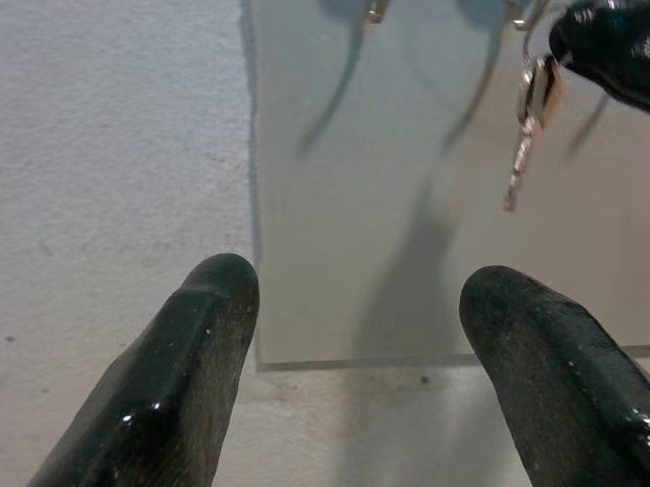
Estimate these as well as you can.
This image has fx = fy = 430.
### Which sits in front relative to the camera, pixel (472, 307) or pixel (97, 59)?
pixel (472, 307)

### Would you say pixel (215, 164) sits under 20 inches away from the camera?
Yes.

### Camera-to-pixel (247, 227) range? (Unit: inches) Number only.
8.2

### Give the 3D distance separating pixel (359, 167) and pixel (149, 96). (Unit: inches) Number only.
3.8

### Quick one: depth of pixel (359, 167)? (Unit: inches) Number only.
8.0

